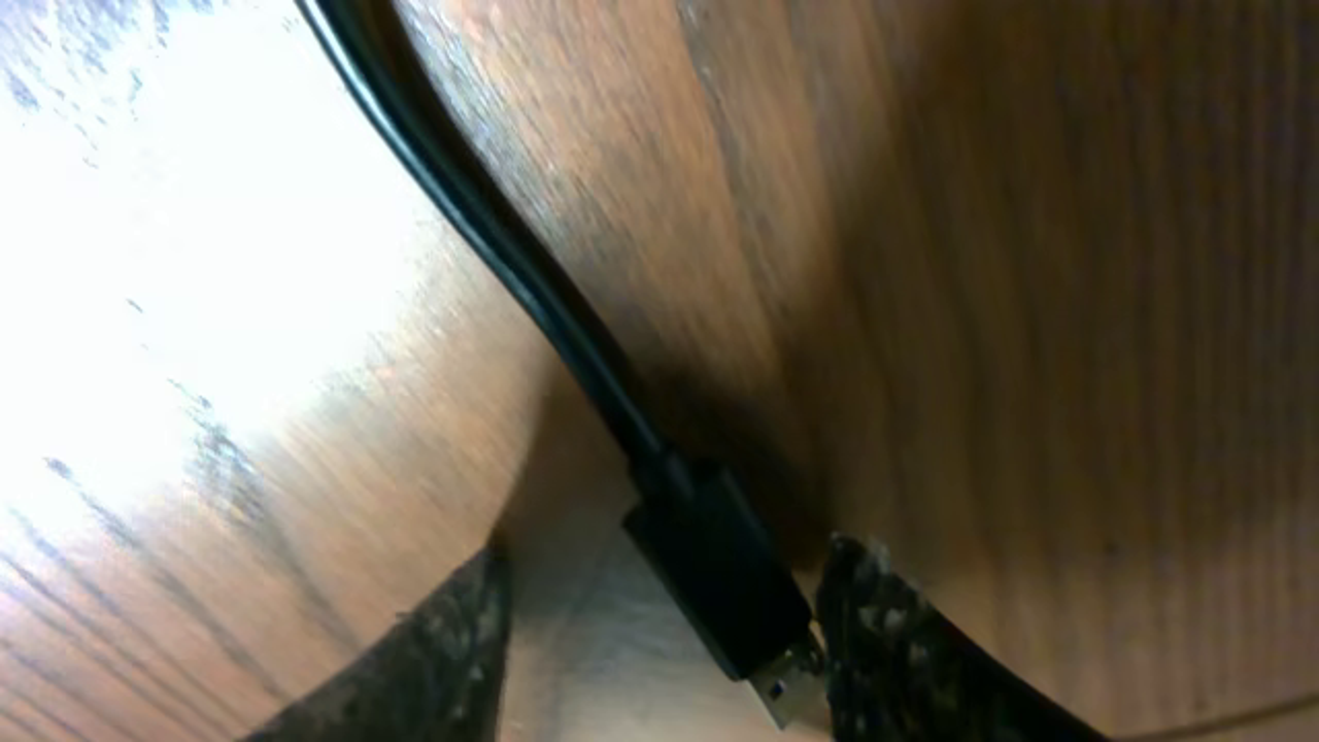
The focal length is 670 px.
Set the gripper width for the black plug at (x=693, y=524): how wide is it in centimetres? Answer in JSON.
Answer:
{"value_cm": 1.4}
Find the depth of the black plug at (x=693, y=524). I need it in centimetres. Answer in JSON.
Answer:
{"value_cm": 8.0}
